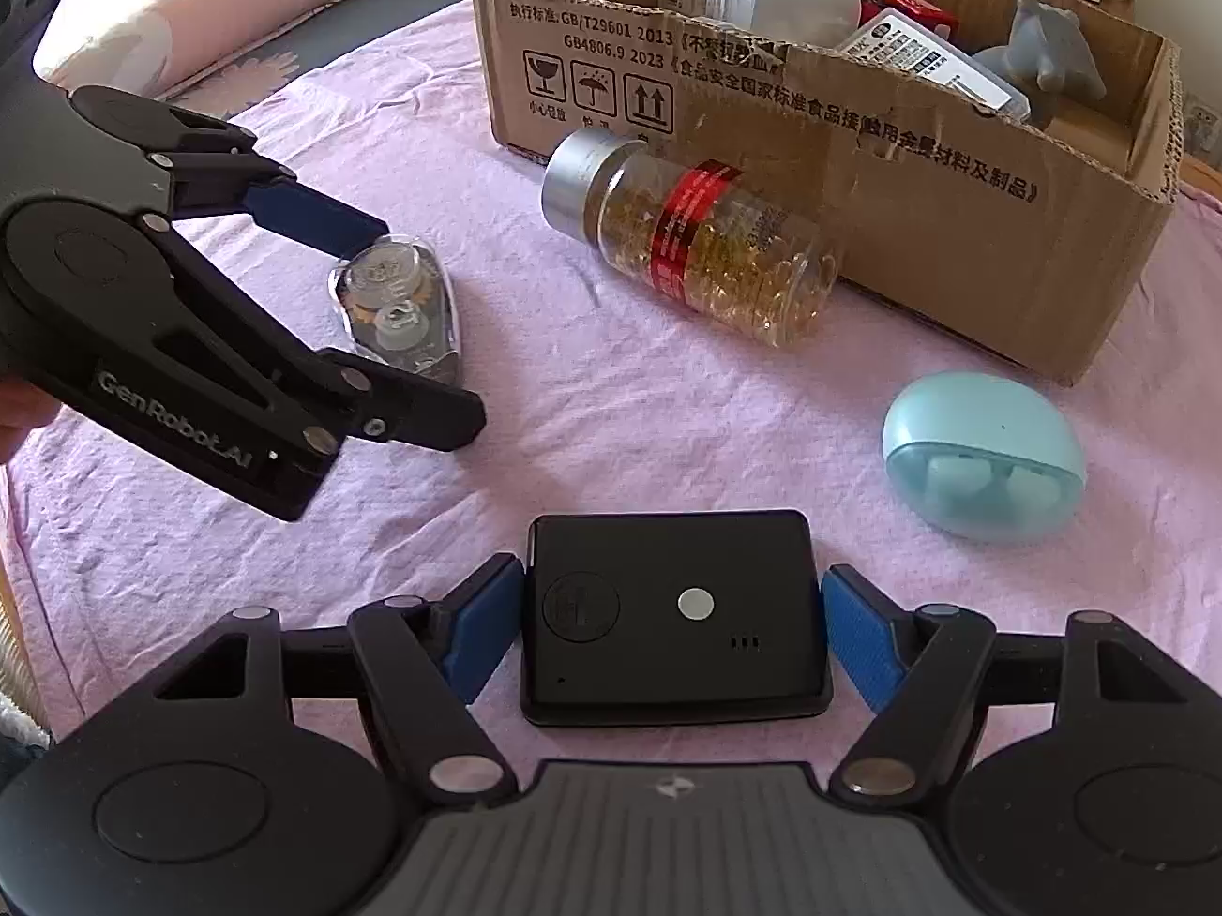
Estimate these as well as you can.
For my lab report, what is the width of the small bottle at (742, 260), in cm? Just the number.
4.2
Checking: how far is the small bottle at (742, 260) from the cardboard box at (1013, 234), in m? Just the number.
0.076
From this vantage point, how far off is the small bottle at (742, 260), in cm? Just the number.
18.5
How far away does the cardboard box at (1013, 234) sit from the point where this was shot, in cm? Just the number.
17.1
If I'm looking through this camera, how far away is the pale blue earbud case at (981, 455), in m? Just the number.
0.163
